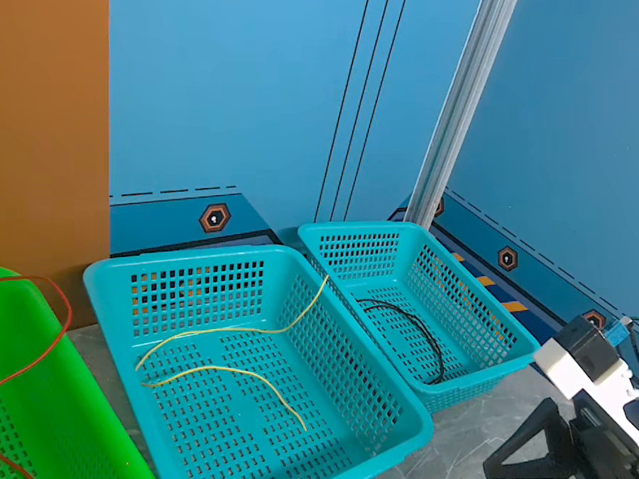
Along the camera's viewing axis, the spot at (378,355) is 56.0 cm out.
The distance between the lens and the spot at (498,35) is 82.1 cm.
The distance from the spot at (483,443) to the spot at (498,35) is 63.9 cm.
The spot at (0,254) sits 58.8 cm from the camera.
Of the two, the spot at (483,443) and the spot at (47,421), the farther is the spot at (483,443).
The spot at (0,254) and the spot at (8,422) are 16.6 cm apart.
